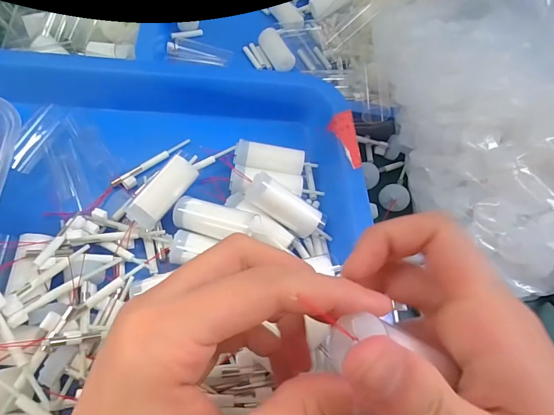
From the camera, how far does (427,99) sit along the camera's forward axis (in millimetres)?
260

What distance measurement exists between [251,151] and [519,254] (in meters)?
0.18

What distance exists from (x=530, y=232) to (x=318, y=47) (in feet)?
0.82

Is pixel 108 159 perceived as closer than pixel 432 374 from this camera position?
No

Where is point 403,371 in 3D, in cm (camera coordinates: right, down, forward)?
(3.2, 4.1, 9.3)

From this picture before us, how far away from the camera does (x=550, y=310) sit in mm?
256

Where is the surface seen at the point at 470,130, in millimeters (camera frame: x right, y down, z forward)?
(124, -50, 240)

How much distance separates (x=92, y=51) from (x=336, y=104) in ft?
0.72

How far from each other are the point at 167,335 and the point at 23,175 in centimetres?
19.3

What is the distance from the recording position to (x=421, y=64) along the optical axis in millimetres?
269

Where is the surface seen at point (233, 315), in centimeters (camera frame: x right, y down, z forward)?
(-1.3, 3.1, 10.2)

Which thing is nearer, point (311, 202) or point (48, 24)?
point (311, 202)

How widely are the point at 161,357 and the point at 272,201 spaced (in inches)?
5.30

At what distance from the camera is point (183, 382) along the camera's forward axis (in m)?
0.10

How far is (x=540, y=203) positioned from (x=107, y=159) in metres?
0.27

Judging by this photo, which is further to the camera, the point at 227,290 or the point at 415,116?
the point at 415,116

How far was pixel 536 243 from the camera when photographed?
220mm

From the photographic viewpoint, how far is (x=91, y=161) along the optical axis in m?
0.23

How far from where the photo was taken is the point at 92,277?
0.20 metres

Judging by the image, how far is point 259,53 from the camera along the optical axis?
333 millimetres

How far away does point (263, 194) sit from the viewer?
21.6 centimetres

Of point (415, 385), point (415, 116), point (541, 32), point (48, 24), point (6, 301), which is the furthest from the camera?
point (541, 32)

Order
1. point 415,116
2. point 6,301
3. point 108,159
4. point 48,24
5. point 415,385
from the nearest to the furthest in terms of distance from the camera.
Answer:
1. point 415,385
2. point 6,301
3. point 108,159
4. point 415,116
5. point 48,24
